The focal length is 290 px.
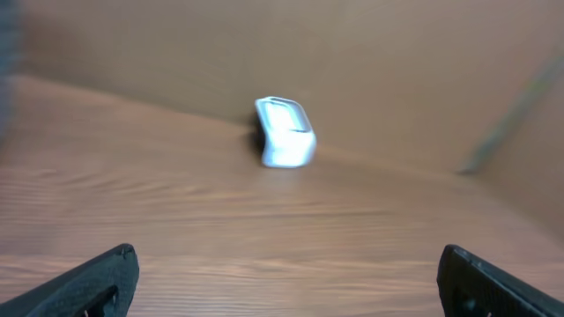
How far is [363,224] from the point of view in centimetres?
48.2

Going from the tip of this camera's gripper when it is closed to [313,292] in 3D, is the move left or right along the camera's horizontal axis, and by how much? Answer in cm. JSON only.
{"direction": "right", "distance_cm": 3.4}

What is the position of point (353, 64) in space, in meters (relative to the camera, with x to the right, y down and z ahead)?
(0.160, -0.216, 0.651)

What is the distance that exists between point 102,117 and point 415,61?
2.227 feet

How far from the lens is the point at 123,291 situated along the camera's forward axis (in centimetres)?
8.9

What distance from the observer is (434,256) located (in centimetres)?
47.7

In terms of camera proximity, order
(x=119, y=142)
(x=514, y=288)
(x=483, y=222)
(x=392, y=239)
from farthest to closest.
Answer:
(x=483, y=222) → (x=392, y=239) → (x=119, y=142) → (x=514, y=288)

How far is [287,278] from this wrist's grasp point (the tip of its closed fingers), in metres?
0.25

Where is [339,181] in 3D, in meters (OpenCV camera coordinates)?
(0.114, 0.046, 0.582)

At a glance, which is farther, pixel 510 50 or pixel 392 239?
pixel 510 50

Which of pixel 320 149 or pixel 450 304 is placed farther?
pixel 320 149

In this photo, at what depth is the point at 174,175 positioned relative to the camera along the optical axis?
0.40 m

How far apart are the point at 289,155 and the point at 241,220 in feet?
0.62

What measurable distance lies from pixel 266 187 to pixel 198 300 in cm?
22.6

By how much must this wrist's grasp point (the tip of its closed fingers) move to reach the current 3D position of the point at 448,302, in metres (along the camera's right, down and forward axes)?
(0.050, 0.009, -0.011)

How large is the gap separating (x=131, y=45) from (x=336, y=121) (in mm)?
470

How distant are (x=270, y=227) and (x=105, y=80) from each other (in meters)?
0.42

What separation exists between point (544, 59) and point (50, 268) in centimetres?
117.2

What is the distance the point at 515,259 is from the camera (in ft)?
1.92

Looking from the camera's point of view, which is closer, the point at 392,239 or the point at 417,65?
the point at 392,239

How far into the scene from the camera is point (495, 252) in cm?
57.8

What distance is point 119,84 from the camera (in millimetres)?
536

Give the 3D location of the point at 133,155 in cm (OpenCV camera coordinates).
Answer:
(-21.3, -0.5, 40.5)

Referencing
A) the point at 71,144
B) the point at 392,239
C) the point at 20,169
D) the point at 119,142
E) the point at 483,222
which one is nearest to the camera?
the point at 20,169

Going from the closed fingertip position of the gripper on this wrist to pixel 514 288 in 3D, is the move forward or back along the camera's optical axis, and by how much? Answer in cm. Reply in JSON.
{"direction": "back", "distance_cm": 3.0}

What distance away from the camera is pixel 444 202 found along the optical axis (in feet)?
2.33

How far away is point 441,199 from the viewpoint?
72.1 cm
